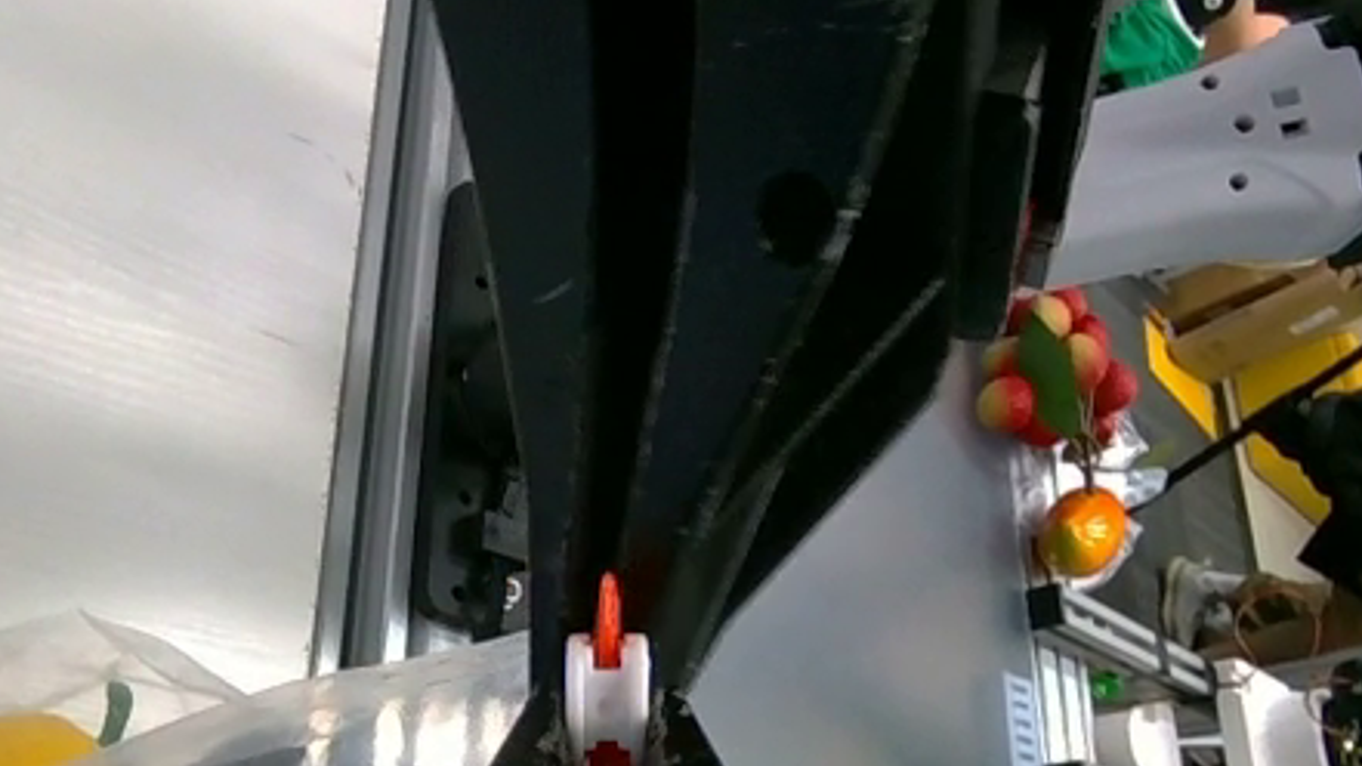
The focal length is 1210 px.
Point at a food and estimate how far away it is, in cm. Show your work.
Pixel: (1082, 538)
Opposite edges: (1053, 505), (1110, 562)
Size in pixels = √((1110 - 1053)² + (562 - 505)²) = 81 px
Physical size ≈ 5.5 cm
Depth = focal length · physical size / size in pixels = 1210 · 5.5 / 81 = 82.2 cm
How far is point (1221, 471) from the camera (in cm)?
394.2
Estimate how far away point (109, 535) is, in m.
0.38
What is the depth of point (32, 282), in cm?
38.2
